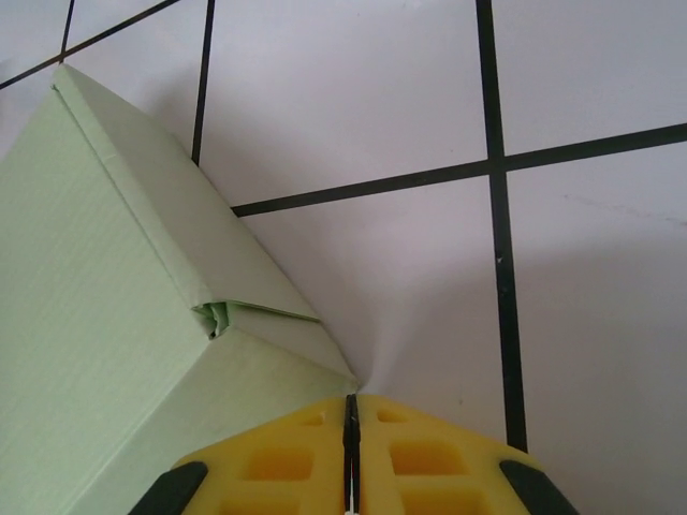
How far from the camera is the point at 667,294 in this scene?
3.17 inches

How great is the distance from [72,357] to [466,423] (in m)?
0.09

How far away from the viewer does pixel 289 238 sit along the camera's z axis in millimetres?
124

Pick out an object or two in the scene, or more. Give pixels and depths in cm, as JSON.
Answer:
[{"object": "box", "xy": [117, 322], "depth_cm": 9.2}]

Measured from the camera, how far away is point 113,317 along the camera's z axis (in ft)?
0.30

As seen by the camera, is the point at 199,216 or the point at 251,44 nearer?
the point at 199,216

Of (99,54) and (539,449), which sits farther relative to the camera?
(99,54)

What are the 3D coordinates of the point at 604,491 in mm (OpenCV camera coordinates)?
(49, 43, 79)

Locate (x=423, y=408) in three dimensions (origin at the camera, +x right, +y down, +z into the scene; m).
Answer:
(0.018, 0.034, 0.097)

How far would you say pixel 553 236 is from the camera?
0.09m

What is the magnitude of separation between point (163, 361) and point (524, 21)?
115mm

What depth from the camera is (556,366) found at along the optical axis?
0.284ft

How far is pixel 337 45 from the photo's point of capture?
0.13m

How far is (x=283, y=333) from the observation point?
3.65 inches

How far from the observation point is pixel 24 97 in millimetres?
221

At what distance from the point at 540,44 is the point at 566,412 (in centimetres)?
8.5
